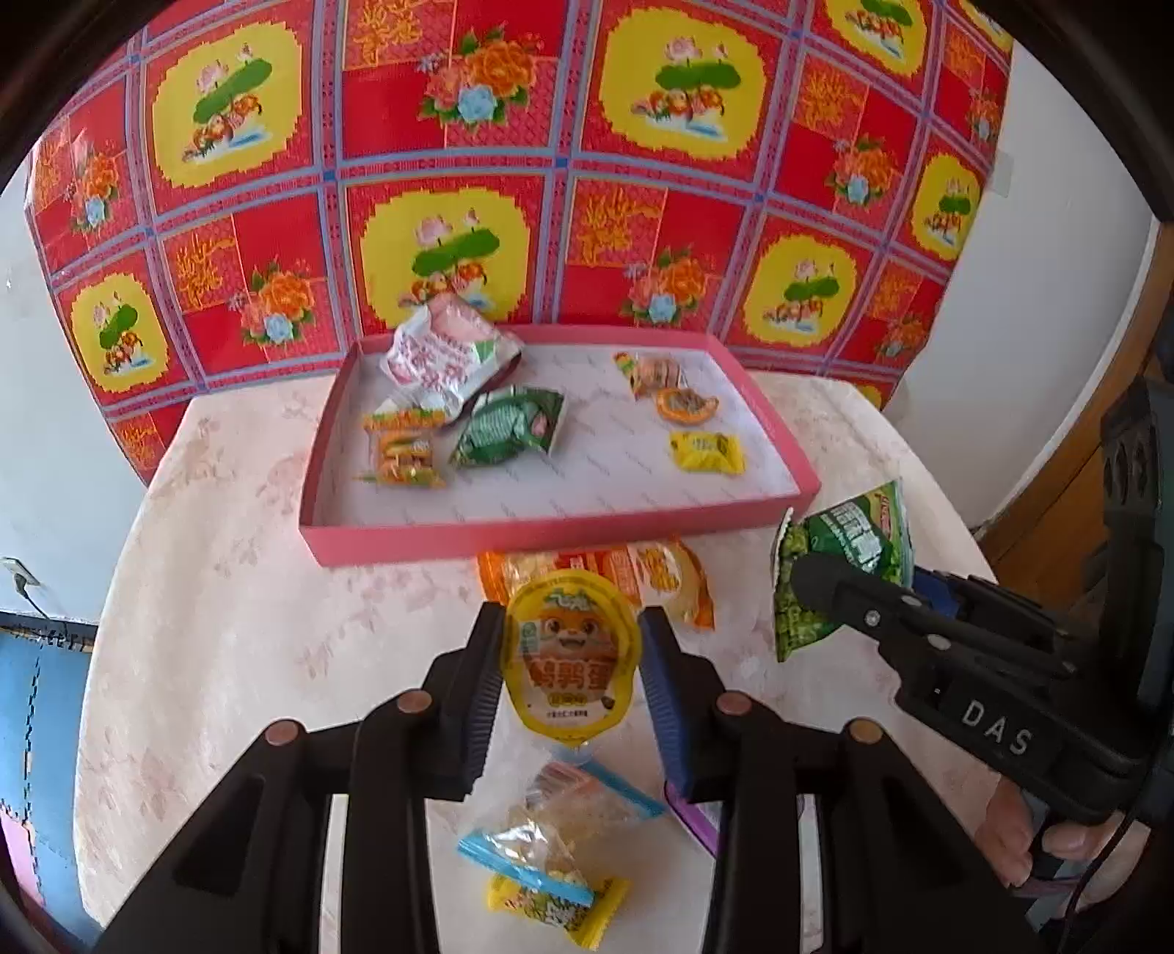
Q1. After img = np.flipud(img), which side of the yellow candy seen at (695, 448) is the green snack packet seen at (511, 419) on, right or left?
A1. left

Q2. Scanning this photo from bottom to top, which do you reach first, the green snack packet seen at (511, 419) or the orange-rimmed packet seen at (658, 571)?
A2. the orange-rimmed packet

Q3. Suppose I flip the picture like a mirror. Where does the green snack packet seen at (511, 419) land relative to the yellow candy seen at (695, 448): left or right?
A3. right

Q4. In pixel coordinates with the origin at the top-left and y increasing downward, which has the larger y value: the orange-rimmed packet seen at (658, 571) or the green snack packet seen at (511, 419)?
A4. the orange-rimmed packet

